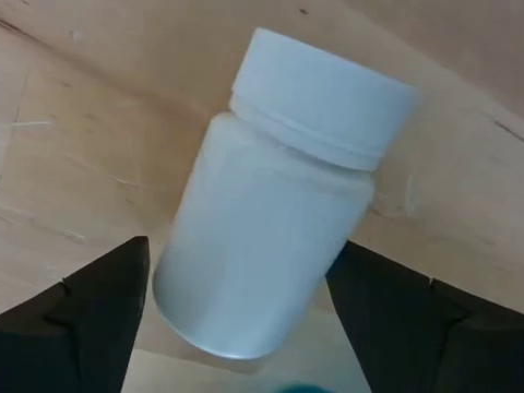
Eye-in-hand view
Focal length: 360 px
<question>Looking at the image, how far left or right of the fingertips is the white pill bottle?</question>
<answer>right 0.3 cm</answer>
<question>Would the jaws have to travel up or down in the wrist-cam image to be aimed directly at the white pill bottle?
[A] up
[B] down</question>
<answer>[A] up</answer>
